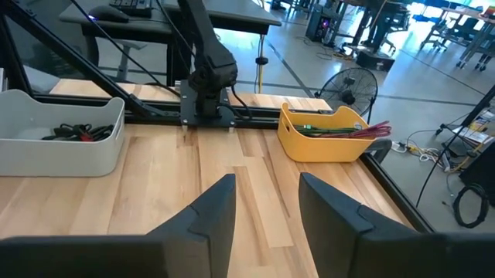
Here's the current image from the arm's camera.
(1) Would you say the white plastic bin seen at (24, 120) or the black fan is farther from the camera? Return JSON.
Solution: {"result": "black fan"}
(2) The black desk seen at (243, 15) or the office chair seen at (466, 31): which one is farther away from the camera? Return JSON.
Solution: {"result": "office chair"}
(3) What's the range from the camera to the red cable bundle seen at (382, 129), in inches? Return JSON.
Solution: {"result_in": 21.6}
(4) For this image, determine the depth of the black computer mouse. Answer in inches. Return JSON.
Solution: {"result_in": 32.7}
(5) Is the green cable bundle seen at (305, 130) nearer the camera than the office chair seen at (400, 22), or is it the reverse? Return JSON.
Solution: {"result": "green cable bundle"}
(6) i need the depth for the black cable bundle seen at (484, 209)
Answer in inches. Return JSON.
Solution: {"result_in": 62.7}
